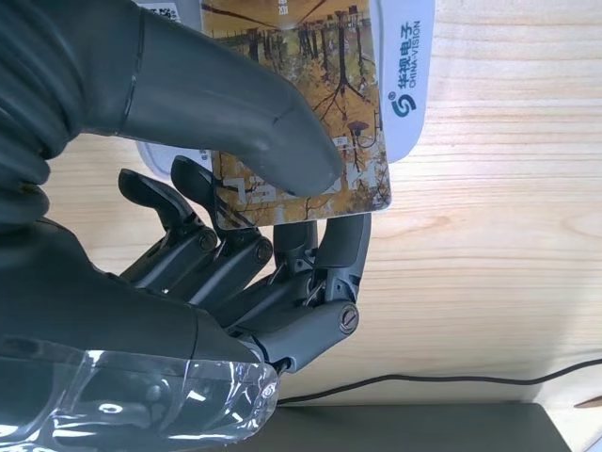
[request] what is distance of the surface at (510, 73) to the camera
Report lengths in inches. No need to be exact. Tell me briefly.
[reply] Roughly 7 in.
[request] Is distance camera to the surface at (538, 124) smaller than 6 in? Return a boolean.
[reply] False
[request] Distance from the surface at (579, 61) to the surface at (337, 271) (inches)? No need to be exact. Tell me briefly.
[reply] roughly 6 in
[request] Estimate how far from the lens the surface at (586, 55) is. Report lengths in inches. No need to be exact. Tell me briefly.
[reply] Around 7 in.
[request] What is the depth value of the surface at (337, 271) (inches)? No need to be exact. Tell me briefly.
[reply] It's about 6 in away.
